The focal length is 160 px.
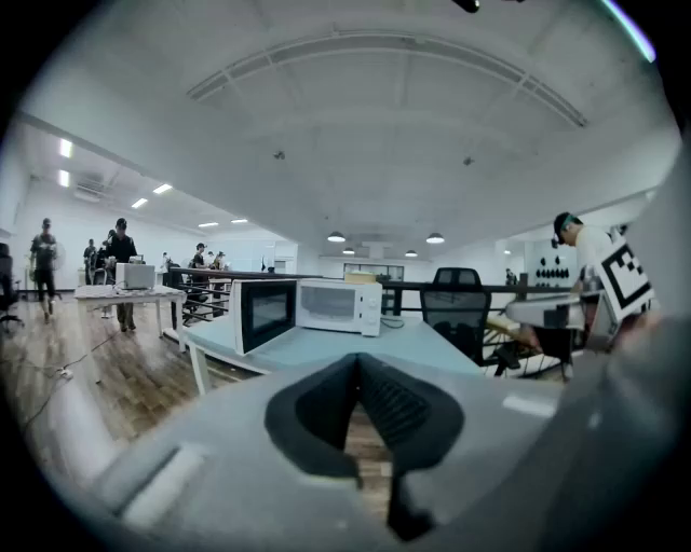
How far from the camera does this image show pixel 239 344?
497 mm

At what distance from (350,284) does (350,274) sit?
0.090 metres

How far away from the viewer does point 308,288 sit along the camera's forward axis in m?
0.906

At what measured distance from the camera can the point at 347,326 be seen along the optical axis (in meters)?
0.837

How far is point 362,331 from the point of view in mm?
819

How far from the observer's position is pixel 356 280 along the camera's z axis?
35.71 inches

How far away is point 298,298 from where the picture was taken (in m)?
0.917

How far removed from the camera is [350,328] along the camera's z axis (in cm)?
82.8

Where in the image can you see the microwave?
(338, 307)

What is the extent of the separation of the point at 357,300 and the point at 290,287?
0.375m

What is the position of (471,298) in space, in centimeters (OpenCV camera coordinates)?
(94.3, 18.8, 110.3)

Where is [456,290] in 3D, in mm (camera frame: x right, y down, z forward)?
(856, 133, 1190)

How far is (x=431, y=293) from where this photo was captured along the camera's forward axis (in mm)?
1299

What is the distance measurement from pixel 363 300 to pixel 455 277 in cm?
90.9
